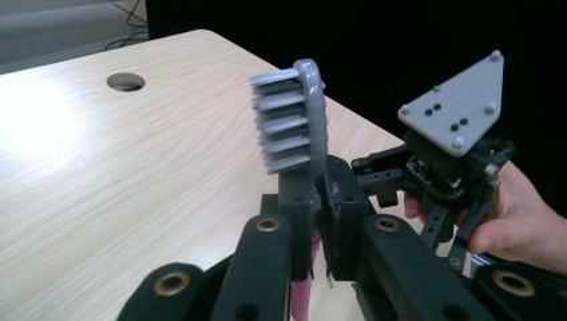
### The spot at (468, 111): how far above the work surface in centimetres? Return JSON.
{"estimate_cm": 19.3}

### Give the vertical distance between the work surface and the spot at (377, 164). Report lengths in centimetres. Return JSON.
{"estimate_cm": 11.4}

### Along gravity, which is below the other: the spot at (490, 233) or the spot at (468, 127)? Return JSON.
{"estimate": "spot at (490, 233)"}

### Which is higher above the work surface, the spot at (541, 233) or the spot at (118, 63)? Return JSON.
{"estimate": "spot at (541, 233)"}

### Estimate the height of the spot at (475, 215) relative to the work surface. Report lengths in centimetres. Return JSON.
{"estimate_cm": 14.0}

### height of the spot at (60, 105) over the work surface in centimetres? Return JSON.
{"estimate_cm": 0.0}

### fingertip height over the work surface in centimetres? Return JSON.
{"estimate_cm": 18.7}

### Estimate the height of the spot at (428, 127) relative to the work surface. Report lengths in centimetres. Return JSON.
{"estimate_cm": 17.4}

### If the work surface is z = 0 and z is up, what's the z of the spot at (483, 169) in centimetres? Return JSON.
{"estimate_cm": 16.7}

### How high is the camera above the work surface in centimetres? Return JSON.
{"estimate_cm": 26.7}

